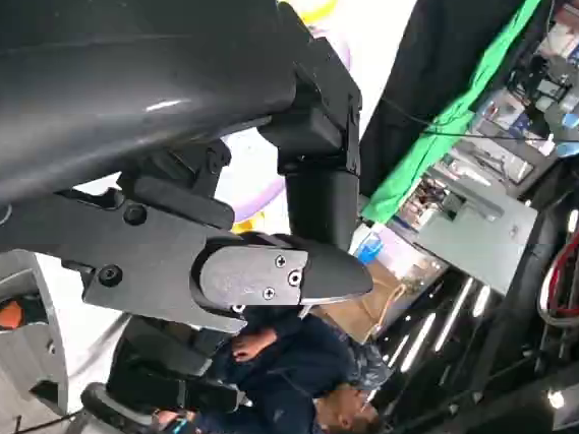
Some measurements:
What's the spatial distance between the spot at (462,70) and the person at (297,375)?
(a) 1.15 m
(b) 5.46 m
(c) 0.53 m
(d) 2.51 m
(a)
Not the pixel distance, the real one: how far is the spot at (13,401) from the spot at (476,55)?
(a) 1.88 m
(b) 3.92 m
(a)
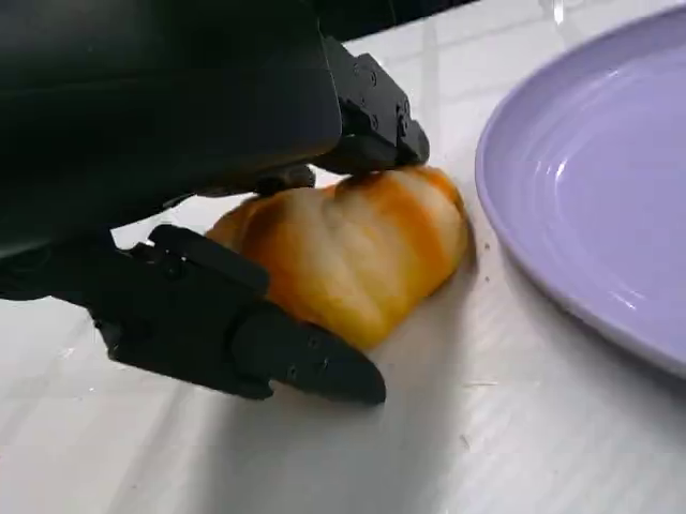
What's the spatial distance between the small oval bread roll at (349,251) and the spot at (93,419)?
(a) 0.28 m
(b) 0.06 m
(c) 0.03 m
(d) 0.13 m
(d)
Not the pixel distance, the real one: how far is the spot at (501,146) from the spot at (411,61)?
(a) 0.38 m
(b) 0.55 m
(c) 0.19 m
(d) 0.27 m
(c)
